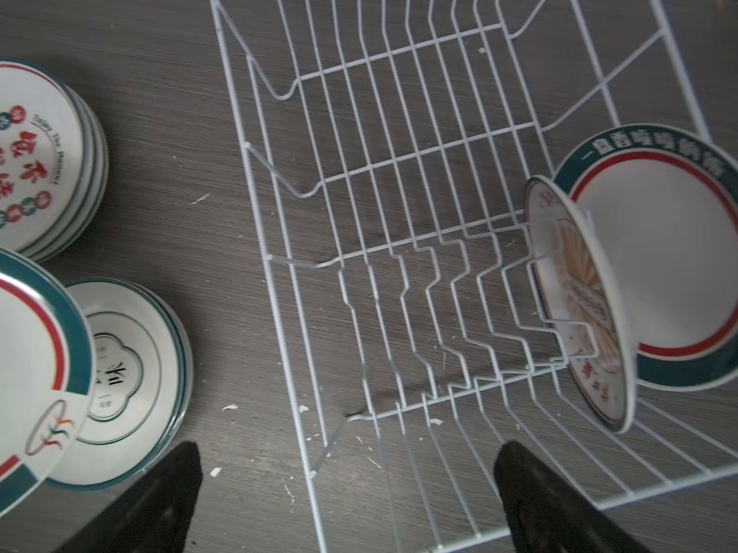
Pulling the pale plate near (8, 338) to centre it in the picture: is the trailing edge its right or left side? left
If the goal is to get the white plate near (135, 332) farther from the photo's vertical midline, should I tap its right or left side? right
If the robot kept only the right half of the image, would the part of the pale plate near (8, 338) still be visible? no
